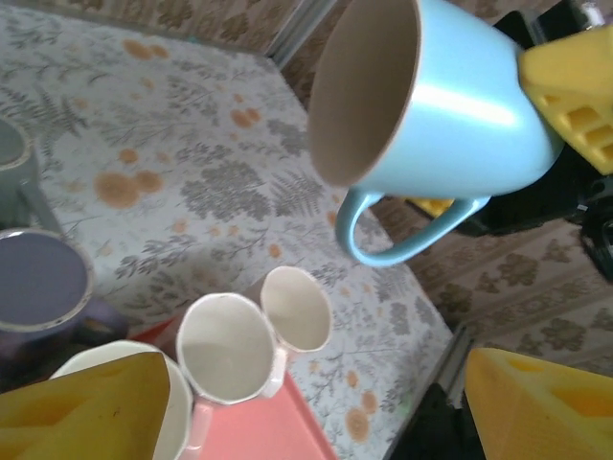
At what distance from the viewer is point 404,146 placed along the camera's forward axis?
0.133 m

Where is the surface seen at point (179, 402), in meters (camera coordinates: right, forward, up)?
(-0.082, 0.235, -0.109)

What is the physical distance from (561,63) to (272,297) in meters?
0.302

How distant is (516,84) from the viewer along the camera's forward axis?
143 millimetres

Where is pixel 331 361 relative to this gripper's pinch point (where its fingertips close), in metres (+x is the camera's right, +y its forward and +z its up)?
(0.027, 0.397, -0.138)

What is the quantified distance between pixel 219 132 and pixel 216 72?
0.506 ft

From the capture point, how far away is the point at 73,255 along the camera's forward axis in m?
0.263

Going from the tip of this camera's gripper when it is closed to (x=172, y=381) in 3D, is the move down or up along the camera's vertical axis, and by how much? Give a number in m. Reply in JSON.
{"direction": "down", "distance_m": 0.063}

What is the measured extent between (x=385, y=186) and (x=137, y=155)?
1.284 ft

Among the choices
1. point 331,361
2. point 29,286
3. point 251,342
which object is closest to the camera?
point 29,286

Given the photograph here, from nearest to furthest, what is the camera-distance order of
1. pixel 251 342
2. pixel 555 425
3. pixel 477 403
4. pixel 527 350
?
pixel 555 425 < pixel 477 403 < pixel 251 342 < pixel 527 350

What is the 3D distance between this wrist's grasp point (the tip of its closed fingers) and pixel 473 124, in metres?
0.104

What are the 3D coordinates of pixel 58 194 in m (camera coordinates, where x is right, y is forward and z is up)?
(-0.249, 0.366, 0.036)

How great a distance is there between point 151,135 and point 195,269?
0.637ft

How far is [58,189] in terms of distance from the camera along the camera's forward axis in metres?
0.369

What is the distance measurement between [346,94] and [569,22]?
14.4 centimetres

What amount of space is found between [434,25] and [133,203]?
0.379 metres

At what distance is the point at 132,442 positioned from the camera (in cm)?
7.7

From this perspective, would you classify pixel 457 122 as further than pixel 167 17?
No

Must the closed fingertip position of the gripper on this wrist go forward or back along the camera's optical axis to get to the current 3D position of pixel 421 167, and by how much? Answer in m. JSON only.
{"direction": "forward", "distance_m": 0.049}

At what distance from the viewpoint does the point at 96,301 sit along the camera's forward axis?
27.0 centimetres

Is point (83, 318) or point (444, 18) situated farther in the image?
point (83, 318)

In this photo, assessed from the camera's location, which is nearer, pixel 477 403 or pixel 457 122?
pixel 477 403

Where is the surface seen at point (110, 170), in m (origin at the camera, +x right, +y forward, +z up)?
(-0.225, 0.418, 0.068)

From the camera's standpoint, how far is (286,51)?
0.850 m

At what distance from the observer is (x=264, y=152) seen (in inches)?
24.83

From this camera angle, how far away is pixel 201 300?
0.911 ft
